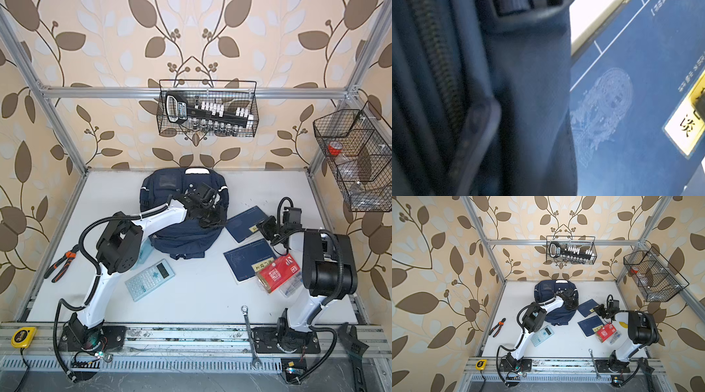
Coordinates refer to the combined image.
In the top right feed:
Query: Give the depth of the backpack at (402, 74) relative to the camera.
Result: It's 6.5 cm away.
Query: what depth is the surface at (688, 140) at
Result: I'd say 18.4 cm.
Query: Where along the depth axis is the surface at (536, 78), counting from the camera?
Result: The depth is 8.2 cm.
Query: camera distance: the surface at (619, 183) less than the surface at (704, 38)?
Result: Yes.
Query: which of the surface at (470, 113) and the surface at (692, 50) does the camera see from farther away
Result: That's the surface at (692, 50).
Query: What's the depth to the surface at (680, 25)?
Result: I'd say 17.0 cm.
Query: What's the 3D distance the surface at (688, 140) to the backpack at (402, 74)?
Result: ~20.2 cm
